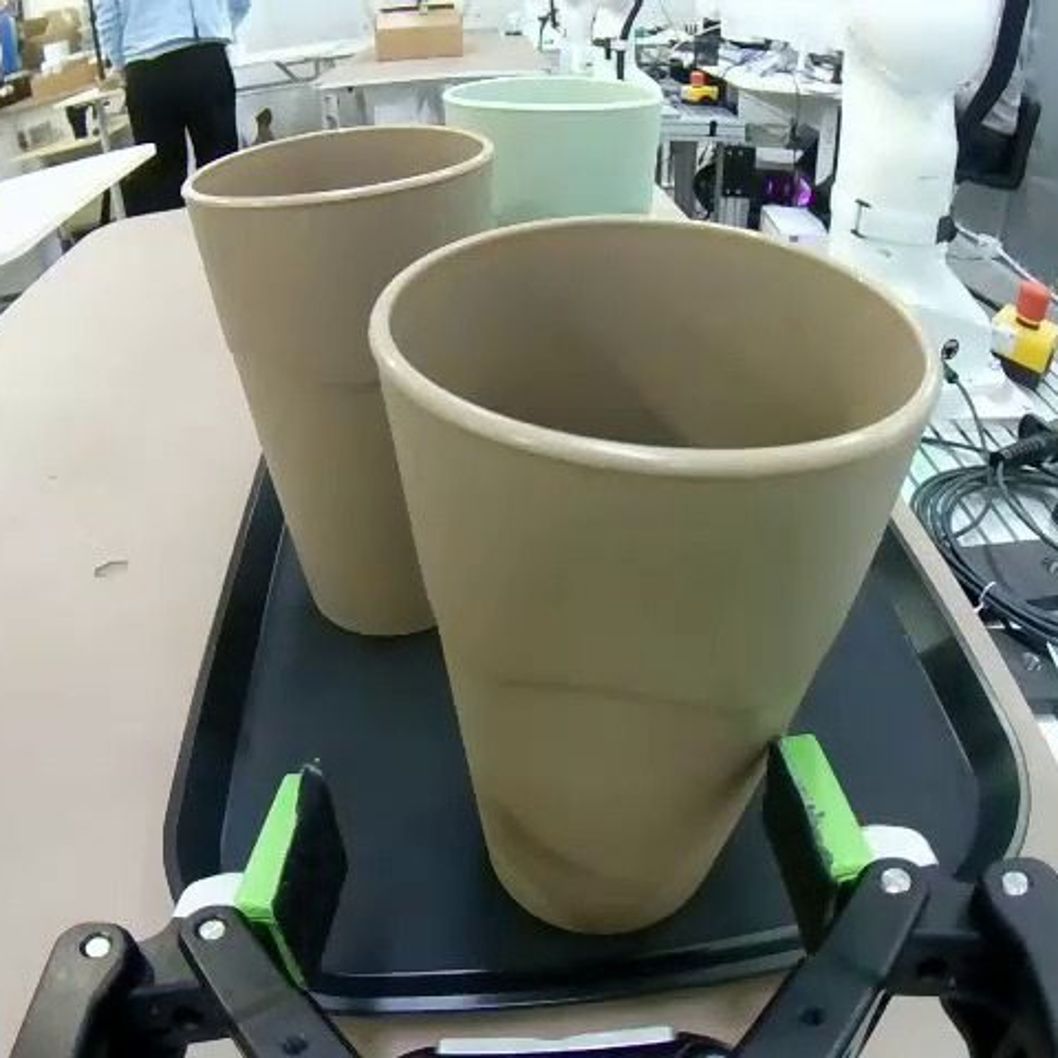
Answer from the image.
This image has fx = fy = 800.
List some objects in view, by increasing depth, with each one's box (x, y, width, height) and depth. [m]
brown plastic cup: [370, 218, 571, 714]; 0.083 m
brown plastic cup: [185, 126, 307, 509]; 0.175 m
black tray: [165, 472, 860, 542]; 0.198 m
light green cup: [443, 77, 220, 148]; 0.255 m
cardboard box: [375, 7, 88, 55]; 1.937 m
black office chair: [957, 97, 86, 95]; 2.212 m
cardboard box: [31, 55, 68, 44]; 3.282 m
cardboard box: [20, 9, 64, 62]; 3.903 m

